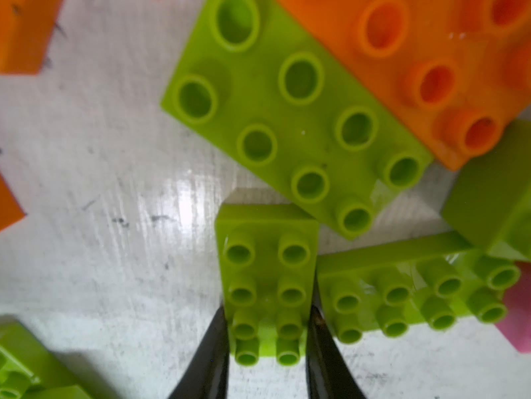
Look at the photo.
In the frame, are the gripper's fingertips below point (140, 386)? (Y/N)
N.
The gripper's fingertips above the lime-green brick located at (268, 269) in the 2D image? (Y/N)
N.
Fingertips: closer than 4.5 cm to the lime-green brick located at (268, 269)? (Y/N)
Y.
